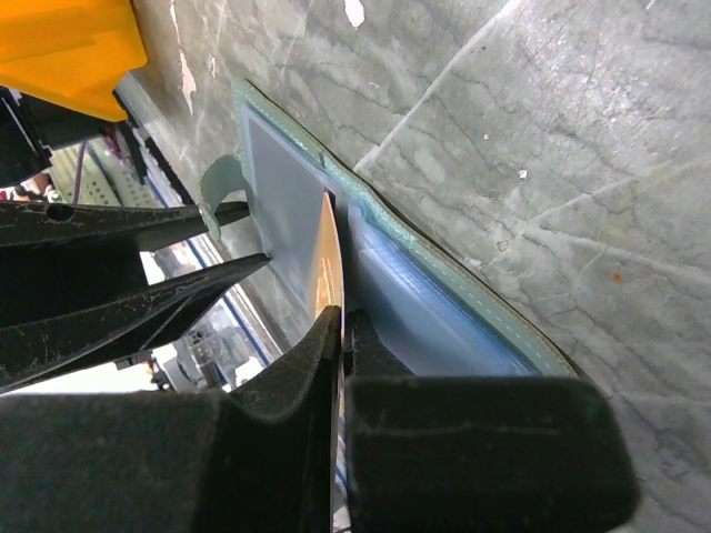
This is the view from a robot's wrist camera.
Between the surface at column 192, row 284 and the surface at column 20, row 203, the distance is 7.3cm.
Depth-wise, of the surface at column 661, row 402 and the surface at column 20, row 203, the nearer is the surface at column 661, row 402.
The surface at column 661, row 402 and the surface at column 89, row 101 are 29.4cm apart.
